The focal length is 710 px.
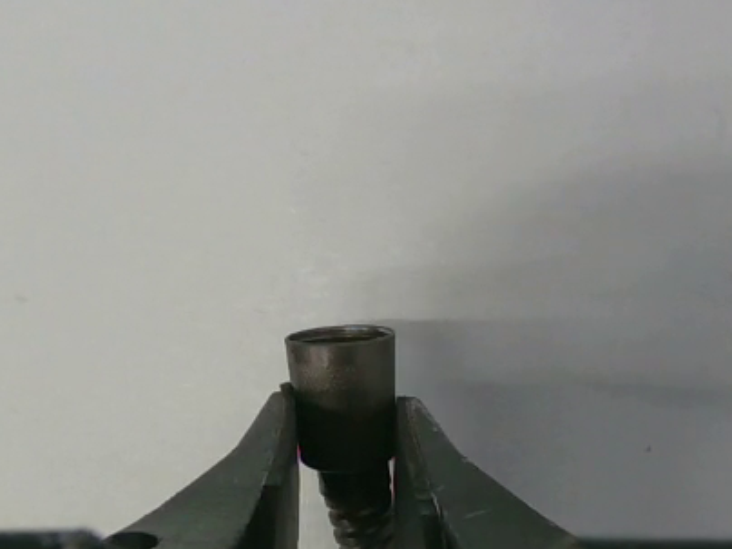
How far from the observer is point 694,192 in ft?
0.512

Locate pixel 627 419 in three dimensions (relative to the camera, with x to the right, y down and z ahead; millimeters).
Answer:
(59, 33, 158)

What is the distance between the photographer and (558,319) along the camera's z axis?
0.161 m

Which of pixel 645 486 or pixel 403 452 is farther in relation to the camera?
pixel 645 486

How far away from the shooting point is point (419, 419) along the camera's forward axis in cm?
12.5

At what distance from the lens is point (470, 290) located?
0.164 metres

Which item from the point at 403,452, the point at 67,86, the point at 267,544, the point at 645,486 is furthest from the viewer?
the point at 67,86

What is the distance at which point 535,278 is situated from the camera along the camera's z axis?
0.162 m

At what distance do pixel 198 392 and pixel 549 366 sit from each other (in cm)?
8.5

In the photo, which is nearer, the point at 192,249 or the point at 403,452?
the point at 403,452

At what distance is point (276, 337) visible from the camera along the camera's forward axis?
0.172 meters

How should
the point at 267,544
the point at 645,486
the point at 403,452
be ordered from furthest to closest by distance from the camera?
the point at 645,486
the point at 403,452
the point at 267,544

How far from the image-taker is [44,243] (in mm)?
182

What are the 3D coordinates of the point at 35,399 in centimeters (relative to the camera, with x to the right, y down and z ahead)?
(-8.7, 3.3, 18.3)

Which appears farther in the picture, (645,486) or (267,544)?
(645,486)

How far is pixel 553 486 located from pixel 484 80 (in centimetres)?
9.4

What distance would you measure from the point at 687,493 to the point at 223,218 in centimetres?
12.5

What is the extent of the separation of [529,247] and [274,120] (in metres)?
0.067

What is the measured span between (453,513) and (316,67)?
11.9 cm

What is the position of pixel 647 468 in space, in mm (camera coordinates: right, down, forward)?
(63, 44, 157)

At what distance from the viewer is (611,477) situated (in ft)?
0.519

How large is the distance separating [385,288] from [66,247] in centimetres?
8.3

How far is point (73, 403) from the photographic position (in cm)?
18.1
